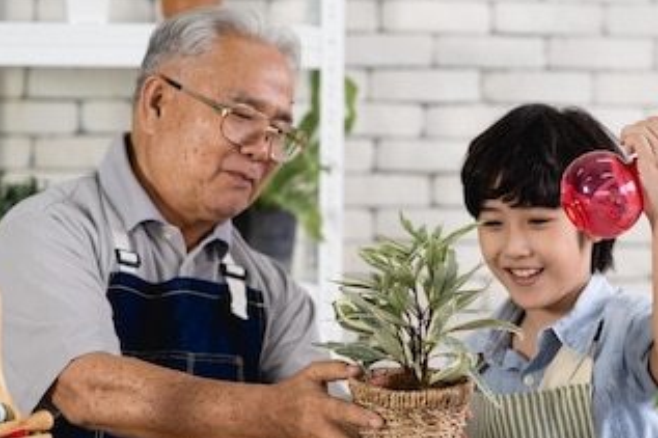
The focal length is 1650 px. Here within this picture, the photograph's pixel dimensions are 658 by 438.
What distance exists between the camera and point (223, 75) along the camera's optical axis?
2.82 m

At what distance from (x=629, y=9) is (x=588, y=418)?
2.12 metres

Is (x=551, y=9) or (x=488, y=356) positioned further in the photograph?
(x=551, y=9)

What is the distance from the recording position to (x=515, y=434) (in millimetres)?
2615

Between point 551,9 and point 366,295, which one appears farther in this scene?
point 551,9

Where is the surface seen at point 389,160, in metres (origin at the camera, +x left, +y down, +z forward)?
(-0.16, -0.16, 4.48)

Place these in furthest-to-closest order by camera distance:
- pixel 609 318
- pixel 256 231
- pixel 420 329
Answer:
pixel 256 231 > pixel 609 318 > pixel 420 329

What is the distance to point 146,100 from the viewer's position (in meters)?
2.87

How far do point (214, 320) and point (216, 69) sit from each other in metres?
0.42

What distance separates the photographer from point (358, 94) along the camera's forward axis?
14.7 ft

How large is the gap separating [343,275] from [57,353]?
1936mm

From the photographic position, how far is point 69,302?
2.53 meters

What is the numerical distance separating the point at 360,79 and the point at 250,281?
1.62 metres

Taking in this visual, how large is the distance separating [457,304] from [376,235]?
240 cm

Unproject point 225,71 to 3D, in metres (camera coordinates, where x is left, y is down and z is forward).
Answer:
(0.17, -0.25, 2.82)

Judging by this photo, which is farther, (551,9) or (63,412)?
(551,9)

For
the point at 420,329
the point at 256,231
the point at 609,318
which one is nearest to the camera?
the point at 420,329

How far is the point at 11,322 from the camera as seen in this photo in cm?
255

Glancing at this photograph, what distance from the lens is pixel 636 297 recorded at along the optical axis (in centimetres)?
263

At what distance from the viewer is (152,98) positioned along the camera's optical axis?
9.38 ft

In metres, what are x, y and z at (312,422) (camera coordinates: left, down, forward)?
(0.02, 0.27, 2.19)

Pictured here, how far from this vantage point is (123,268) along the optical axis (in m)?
2.74

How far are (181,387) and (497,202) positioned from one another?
631 millimetres
